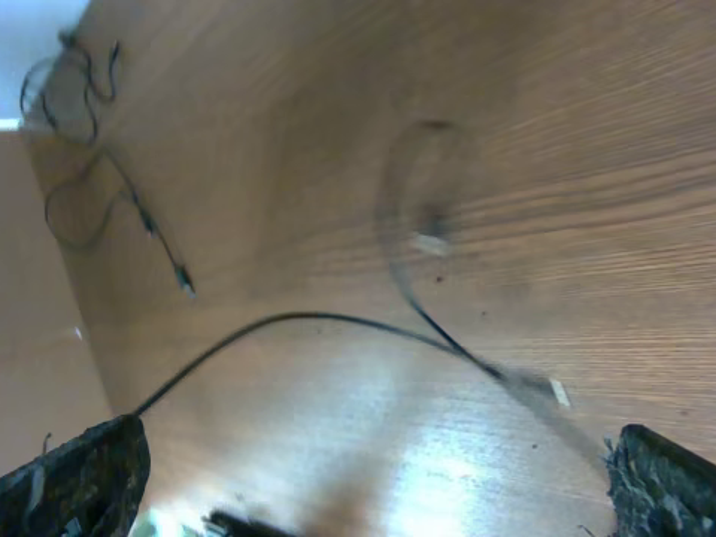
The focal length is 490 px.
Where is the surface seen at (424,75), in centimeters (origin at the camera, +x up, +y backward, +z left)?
(13.1, -32.4, -4.5)

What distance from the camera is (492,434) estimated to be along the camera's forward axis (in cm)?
35.3

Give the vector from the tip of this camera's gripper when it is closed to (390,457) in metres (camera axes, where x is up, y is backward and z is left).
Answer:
(-0.138, -0.347, -0.025)

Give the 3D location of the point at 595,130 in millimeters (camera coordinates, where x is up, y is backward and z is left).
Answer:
(76, -257, -130)

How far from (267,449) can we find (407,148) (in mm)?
424

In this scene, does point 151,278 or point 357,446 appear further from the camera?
point 151,278

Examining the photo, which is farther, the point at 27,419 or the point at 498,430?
the point at 27,419

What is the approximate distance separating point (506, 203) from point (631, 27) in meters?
0.115

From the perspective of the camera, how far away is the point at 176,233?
62.9cm

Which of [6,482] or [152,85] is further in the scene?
[152,85]

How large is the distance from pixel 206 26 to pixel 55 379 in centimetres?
79.5

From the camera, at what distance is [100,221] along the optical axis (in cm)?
80.7

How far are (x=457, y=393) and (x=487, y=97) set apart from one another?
0.214 metres

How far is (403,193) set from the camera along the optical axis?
14.17 inches

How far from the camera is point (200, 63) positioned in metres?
0.506

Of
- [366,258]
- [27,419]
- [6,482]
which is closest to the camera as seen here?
[6,482]

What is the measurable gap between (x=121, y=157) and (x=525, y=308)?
2.002 feet

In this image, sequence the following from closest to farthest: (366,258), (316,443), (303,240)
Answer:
(366,258) < (303,240) < (316,443)

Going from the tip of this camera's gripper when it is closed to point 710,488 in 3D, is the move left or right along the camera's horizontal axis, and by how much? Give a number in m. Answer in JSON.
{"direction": "right", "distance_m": 0.045}

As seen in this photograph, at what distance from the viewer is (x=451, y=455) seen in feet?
1.271

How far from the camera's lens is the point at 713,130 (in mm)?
220

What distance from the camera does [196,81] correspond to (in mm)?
518

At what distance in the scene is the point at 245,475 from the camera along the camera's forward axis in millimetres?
659

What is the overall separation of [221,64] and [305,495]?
0.476m

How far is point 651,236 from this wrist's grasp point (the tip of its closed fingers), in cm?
22.3

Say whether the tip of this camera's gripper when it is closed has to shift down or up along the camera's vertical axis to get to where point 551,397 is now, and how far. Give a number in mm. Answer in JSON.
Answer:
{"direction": "down", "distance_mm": 51}

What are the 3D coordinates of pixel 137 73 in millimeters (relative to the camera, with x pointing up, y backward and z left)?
(238, -603, 268)
